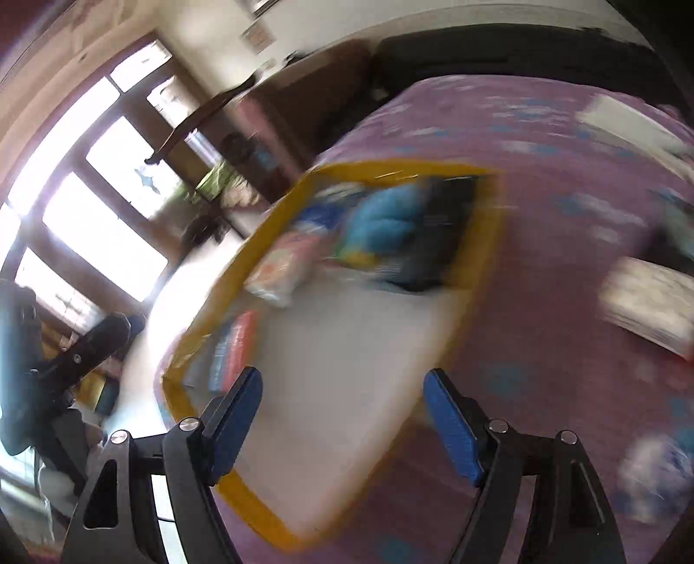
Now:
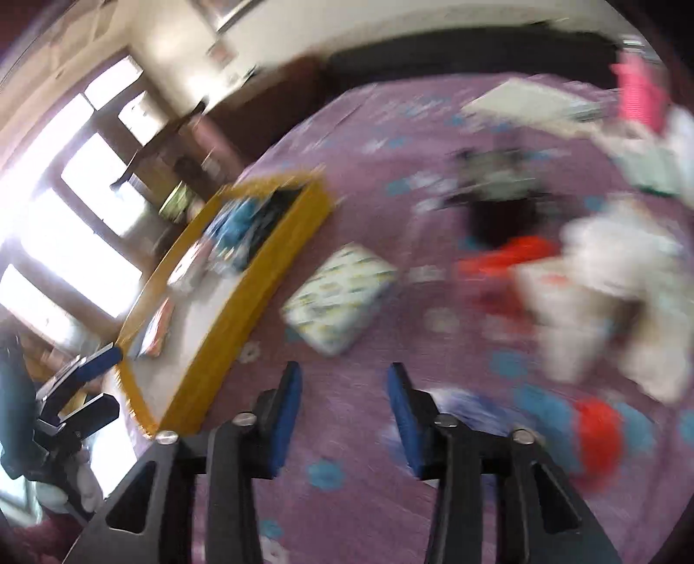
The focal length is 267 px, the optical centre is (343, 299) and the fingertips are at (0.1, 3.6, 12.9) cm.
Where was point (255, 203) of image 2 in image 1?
[417, 195]
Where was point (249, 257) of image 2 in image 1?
[432, 272]
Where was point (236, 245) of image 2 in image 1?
[400, 252]
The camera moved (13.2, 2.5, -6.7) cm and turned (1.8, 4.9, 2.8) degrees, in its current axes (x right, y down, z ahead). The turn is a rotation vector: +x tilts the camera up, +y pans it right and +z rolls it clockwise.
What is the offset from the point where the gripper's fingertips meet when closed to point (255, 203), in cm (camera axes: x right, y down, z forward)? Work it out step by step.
Same point in image 1: (417, 195)
Lens distortion: too large to triangulate
Estimated depth ≈ 26.3 cm
Right of the camera ≈ -9.5 cm
Down from the camera ≈ -10.3 cm
From the fingertips = (right, down, depth) − fingertips = (-9.5, -10.3, 26.3) − (0.1, 3.6, 12.9) = (-9.6, -13.9, 13.4) cm
If I closed now, would that point be between the fingertips? no
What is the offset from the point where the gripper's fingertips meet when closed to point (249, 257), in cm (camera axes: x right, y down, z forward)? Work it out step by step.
Same point in image 1: (432, 272)
Lens distortion: small
Corrected for the turn = (432, 272) rotated by (-1.8, -4.9, -2.8) degrees = (406, 277)
Shift in x = 406 − 249 = 157 px
Pixels from centre = 406 − 343 = 63 px
Depth = (focal length × move right − pixels from centre × move ahead) / shift = (267 × 13.2 − 63 × (-6.7)) / 157 = (3524.4 − (-422.1)) / 157 = 3946.5 / 157 = 25.1 cm
Right of the camera ≈ -9.3 cm
Down from the camera ≈ -4.1 cm
From the fingertips = (right, down, depth) − fingertips = (-9.3, -4.1, 25.1) − (0.1, 3.6, 12.9) = (-9.4, -7.7, 12.2) cm
If I closed now, would that point be between the fingertips? no
